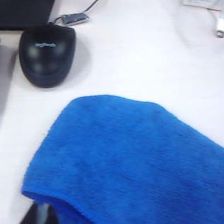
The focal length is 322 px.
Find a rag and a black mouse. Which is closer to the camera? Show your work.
Rag: pixel (160, 171), depth ≈ 22.0 cm
Black mouse: pixel (47, 53), depth ≈ 31.9 cm
Compare the depths: 22.0 < 31.9
Closer to the camera: rag
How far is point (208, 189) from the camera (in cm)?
20.8
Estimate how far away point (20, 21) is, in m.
0.419
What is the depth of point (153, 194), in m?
0.211
